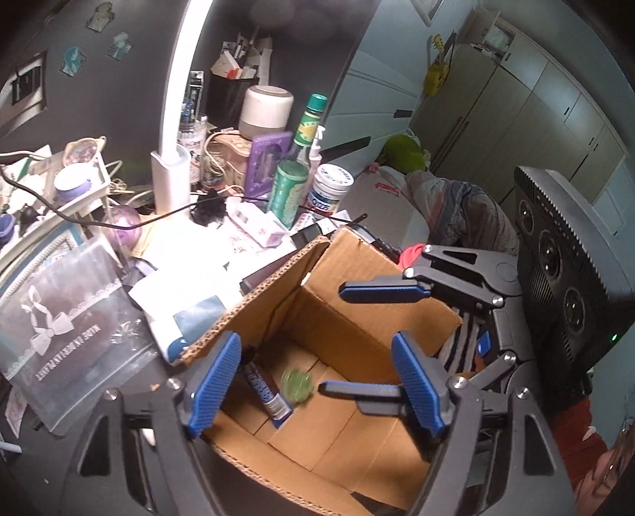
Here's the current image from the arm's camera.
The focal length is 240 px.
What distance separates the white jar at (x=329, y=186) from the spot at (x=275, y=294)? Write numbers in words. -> Thirty-one centimetres.
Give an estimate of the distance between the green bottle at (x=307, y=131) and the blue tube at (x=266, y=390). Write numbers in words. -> Thirty-one centimetres.
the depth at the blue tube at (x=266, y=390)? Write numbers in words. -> Twenty-two centimetres.
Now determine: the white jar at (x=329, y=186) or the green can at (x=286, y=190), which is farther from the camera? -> The white jar.
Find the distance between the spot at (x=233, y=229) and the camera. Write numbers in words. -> Thirty-seven centimetres.
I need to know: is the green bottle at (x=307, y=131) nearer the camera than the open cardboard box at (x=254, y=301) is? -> No.
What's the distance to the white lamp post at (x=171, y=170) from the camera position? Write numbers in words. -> Twenty-six centimetres.
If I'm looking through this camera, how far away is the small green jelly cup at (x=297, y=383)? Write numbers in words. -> Twenty-six centimetres.
